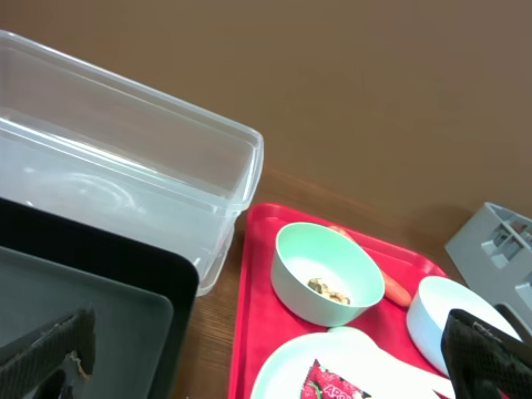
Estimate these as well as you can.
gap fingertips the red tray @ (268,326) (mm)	242
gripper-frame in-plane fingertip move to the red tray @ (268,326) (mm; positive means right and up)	[-2, -172]
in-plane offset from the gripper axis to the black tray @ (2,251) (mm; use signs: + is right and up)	[-212, -87]
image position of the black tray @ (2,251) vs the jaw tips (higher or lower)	higher
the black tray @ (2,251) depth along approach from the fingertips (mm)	164
